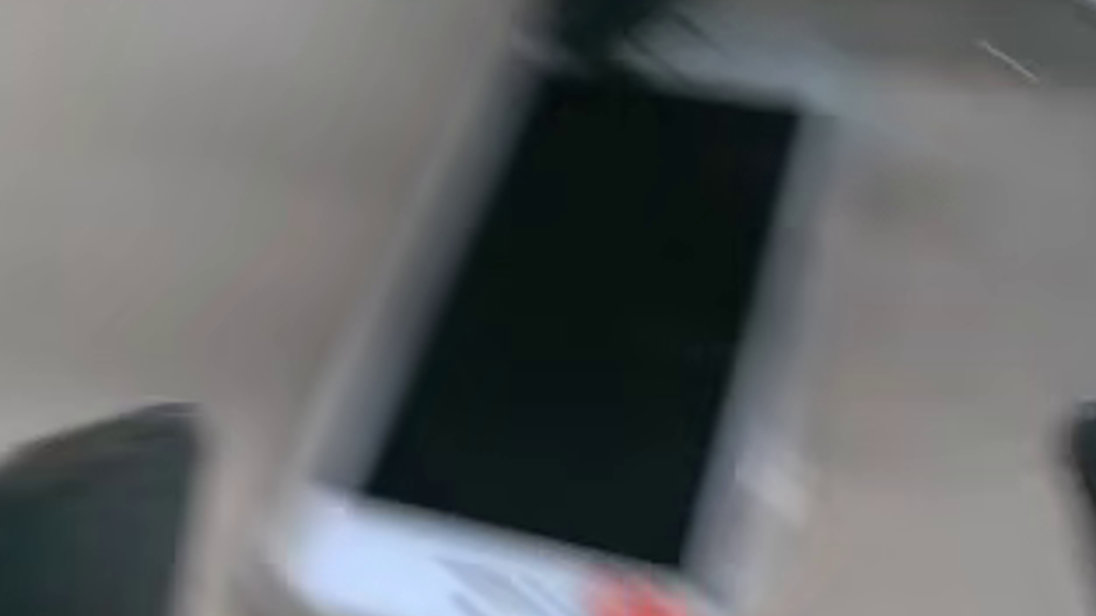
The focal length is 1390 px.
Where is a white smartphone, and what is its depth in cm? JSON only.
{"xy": [537, 481], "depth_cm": 18.5}
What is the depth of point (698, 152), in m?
0.23
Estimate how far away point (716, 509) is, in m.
0.18
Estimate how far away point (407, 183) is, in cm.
23.1
